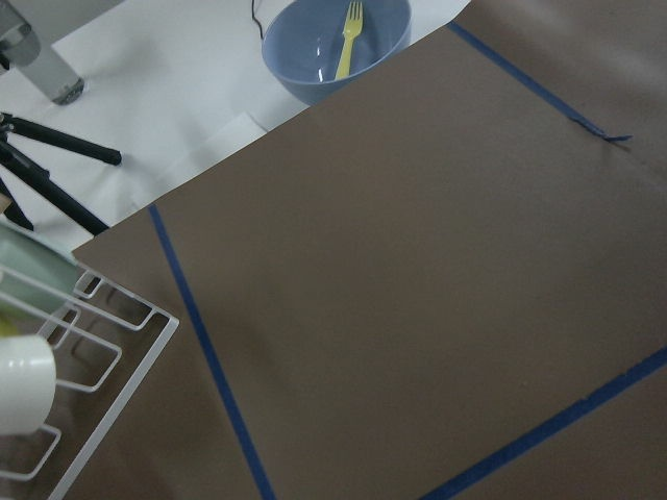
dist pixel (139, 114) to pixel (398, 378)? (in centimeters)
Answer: 63.9
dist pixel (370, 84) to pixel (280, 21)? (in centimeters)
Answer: 20.0
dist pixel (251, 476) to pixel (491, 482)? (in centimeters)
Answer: 17.7
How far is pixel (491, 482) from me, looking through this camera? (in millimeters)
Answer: 329
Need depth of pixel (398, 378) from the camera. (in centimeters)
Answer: 37.7
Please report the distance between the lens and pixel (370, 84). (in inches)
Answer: 20.9
